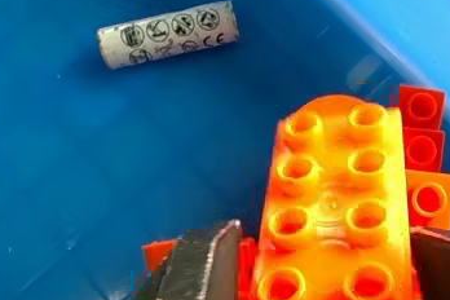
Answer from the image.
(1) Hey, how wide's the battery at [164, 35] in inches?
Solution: 0.5
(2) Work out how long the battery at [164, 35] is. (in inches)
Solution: 1.9
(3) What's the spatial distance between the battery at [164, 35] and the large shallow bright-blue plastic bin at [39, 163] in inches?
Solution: 2.5
